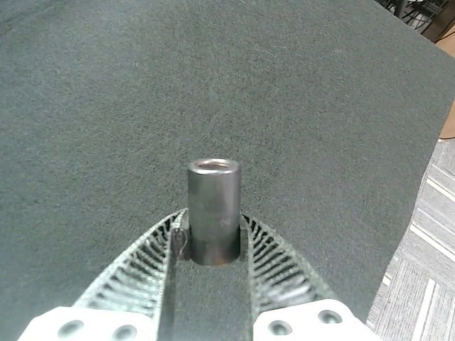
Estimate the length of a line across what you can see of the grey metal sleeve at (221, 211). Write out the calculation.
True span ≈ 2.0 cm
Opposite edges: (187, 210), (240, 213)
Span in the image = √((240 − 187)² + (213 − 210)²) = 53 px
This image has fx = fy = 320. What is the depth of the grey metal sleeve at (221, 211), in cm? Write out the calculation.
Depth = focal length × true span ÷ span in the image = 320 × 2.0 ÷ 53 = 12.1 cm
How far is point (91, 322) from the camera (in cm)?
7.4
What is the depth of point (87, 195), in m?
0.178
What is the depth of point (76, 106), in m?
0.199
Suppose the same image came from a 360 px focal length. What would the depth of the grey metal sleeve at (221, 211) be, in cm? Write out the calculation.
Depth = focal length × true span ÷ span in the image = 360 × 2.0 ÷ 53 = 13.6 cm
